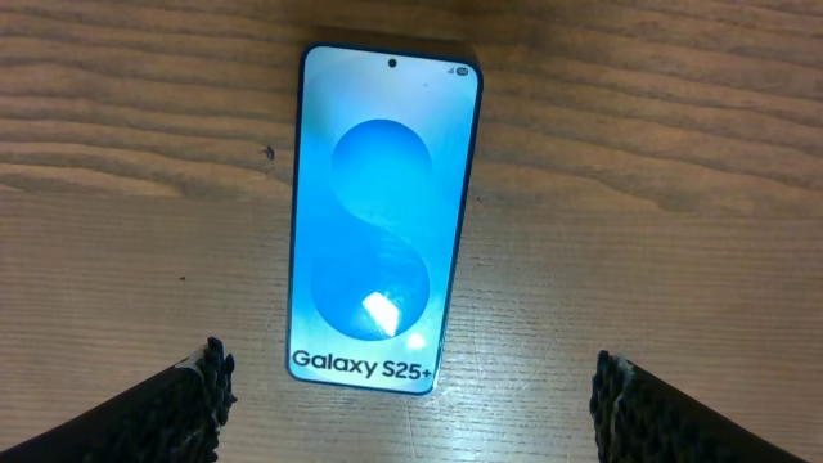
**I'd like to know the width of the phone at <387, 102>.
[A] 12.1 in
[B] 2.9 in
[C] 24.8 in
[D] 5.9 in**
[B] 2.9 in

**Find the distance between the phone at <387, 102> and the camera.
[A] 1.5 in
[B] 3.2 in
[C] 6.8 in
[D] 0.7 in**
[C] 6.8 in

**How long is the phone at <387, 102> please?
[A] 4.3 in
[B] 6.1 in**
[B] 6.1 in

